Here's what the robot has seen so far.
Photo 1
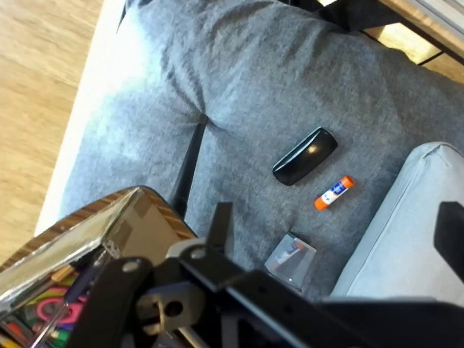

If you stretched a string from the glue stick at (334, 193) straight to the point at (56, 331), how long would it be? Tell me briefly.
~62.9 centimetres

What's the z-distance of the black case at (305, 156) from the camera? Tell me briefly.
80.6 centimetres, roughly.

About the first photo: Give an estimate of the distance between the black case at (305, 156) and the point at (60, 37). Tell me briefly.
Just about 87.4 centimetres.

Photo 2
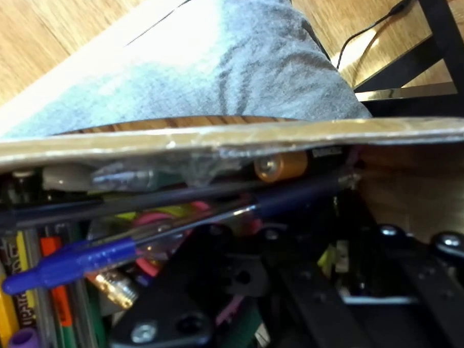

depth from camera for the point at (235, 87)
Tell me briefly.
Its depth is about 67.7 centimetres.

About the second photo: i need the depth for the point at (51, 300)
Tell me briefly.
14.4 centimetres.

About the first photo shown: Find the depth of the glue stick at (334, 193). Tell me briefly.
It's roughly 83.3 centimetres from the lens.

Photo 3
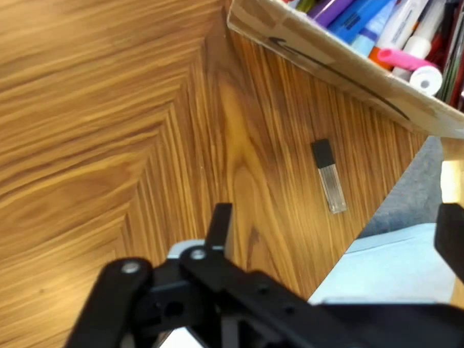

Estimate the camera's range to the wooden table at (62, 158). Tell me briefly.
Approximately 31.1 centimetres.

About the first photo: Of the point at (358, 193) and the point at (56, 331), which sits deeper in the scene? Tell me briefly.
Probably the point at (358, 193).

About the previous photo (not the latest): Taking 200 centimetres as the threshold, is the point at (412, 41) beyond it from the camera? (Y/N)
N.

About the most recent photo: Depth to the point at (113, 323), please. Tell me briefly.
About 8.8 centimetres.

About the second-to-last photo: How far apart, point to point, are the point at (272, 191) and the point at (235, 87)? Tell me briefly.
The distance is about 56.9 centimetres.

